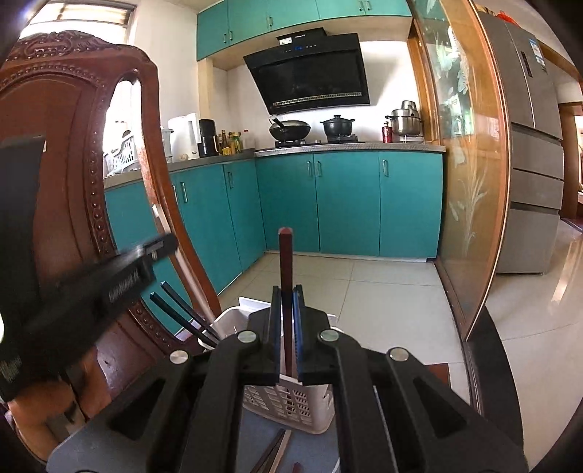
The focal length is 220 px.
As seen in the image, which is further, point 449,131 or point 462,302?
point 449,131

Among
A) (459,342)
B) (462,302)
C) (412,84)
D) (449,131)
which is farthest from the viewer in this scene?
(412,84)

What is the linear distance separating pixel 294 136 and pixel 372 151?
63.0cm

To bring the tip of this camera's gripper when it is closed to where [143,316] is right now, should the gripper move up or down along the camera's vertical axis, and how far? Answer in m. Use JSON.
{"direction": "down", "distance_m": 0.068}

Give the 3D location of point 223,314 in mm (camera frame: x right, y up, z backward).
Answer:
(-80, -98, -259)

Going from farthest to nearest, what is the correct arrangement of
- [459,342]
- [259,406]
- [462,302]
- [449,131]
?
[449,131]
[462,302]
[459,342]
[259,406]

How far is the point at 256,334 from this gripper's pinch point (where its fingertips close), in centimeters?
5.4

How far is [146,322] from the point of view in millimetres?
234

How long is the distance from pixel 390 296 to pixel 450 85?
4.226 ft

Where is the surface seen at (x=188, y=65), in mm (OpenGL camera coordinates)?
(-864, 1481, -1376)

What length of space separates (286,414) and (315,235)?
4.718 feet

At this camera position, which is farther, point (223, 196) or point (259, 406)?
point (223, 196)

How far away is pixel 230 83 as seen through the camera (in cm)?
185.1

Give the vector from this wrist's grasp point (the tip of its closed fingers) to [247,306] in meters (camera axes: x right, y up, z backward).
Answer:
(-0.053, -0.052, -0.138)

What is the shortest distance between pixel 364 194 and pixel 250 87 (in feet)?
5.011

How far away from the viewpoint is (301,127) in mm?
1565

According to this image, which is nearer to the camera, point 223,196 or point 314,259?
point 223,196

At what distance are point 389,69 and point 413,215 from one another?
4.328 feet

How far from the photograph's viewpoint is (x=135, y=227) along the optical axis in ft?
2.356

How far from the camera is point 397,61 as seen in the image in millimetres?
1335

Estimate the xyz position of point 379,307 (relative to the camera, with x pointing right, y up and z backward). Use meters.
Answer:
(0.485, -0.380, -1.077)

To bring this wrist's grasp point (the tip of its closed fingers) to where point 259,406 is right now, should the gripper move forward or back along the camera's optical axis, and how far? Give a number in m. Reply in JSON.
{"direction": "forward", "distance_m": 0.113}

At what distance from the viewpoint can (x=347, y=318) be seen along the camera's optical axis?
104.6 cm

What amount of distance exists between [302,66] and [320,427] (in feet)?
6.509

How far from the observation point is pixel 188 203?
100.0 centimetres

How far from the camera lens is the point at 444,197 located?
3.984ft

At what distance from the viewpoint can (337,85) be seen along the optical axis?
1.478 metres
